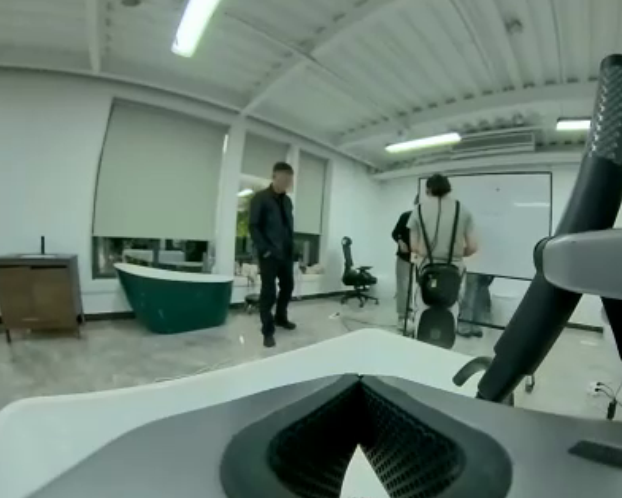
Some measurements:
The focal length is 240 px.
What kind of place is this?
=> It's a bright indoor room with white walls, a glossy grey floor and a sloping ribbed ceiling.
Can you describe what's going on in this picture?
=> A few people are standing in a bright, sparsely furnished room, with one in dark clothes near the windows and others gathered by a large white board or screen. A freestanding bathtub, a wooden cabinet and an office chair are placed along the walls. Grey and black equipment fills the foreground close to the camera.
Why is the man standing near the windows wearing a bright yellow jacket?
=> His jacket isn't yellow; it's dark, close to black.
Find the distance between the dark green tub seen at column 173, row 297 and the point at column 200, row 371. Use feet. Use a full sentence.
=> Measured in 3D, the distance from the dark green tub seen at column 173, row 297 to the point at column 200, row 371 is 2.7 feet.
